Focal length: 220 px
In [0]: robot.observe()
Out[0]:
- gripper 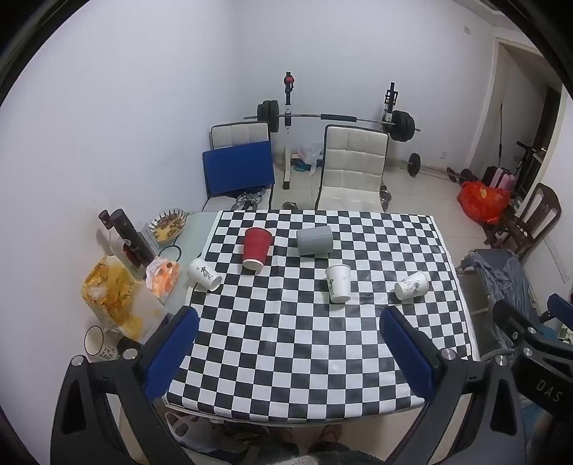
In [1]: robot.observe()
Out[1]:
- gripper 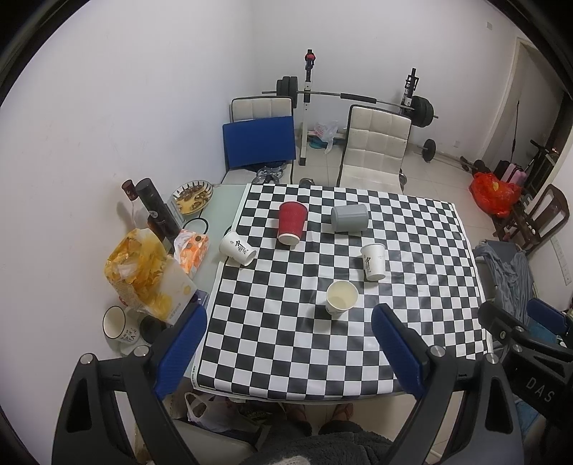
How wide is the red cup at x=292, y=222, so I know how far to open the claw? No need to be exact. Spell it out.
eight centimetres
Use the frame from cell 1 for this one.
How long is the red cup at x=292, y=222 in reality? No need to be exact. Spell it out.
fourteen centimetres
